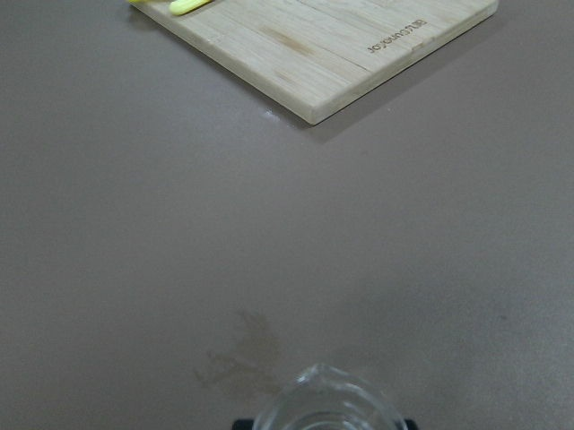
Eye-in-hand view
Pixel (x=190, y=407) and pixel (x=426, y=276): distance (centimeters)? approx. 13.9 centimeters
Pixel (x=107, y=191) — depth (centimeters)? approx. 29.3 centimeters
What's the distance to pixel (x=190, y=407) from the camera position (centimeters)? approx. 19.6 centimeters
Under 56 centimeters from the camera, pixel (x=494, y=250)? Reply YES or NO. YES
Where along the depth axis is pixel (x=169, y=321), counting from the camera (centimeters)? approx. 22.5 centimeters
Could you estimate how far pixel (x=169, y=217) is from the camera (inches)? approx. 10.7 inches
